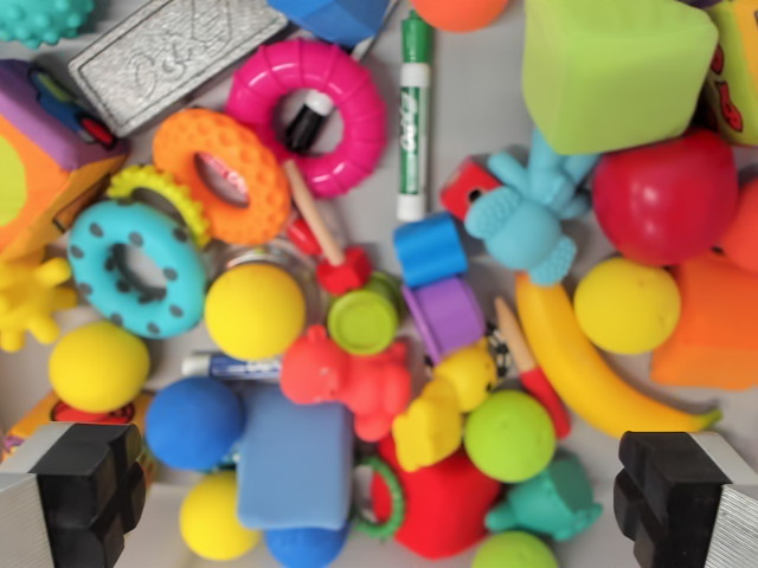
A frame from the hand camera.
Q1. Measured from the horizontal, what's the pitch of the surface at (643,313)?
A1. 7 degrees

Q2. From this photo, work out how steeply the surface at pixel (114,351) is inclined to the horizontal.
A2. 58 degrees

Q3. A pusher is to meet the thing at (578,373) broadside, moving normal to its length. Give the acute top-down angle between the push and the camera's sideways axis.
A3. 57 degrees

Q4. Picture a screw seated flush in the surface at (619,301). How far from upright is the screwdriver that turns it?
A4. 33 degrees

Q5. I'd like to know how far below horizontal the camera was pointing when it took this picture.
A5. 71 degrees

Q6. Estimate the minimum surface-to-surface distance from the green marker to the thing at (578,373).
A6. 7.2 cm

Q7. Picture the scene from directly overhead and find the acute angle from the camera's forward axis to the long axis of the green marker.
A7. 4 degrees

